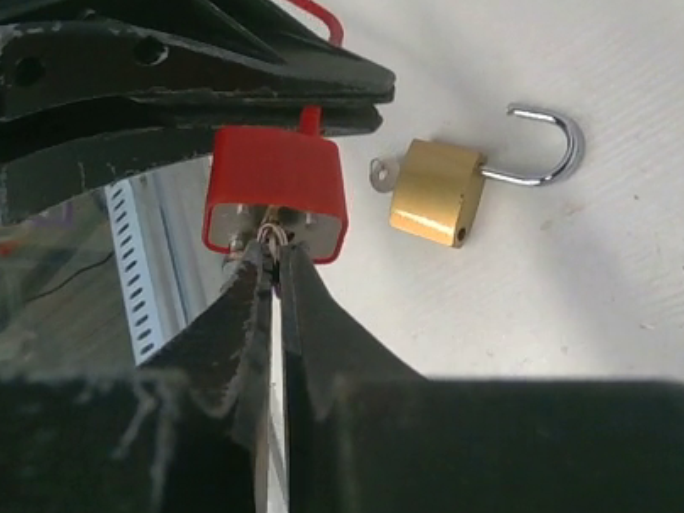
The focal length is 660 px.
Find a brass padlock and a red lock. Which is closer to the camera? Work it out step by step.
Brass padlock: at (439, 182), depth ~ 32.3 cm
Red lock: at (266, 168), depth ~ 15.8 cm
Compare the depths: 15.8 < 32.3
Closer to the camera: red lock
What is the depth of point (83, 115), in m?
0.18
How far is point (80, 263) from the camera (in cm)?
62.4
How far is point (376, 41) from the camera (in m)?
0.39
